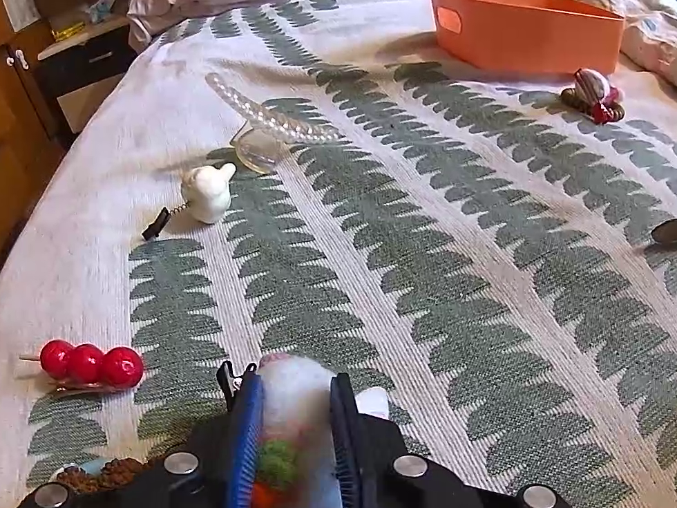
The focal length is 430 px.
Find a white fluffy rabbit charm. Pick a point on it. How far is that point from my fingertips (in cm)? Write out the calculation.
Where the fingertips would meet: at (288, 389), depth: about 13.1 cm
White fluffy rabbit charm: at (204, 187), depth: about 24.2 cm
Forward = object depth - fingertip depth = 24.2 - 13.1 = 11.1 cm
Right of the fingertips: about -4.9 cm
Down from the fingertips: about -8.7 cm
Distance = sqrt(forward^2 + right^2 + down^2) = sqrt(11.1^2 + (-4.9)^2 + (-8.7)^2) = 14.9 cm
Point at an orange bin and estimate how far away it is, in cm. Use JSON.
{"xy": [507, 31], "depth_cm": 28.8}
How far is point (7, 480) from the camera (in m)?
0.15
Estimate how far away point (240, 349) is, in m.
0.19
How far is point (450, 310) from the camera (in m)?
0.18
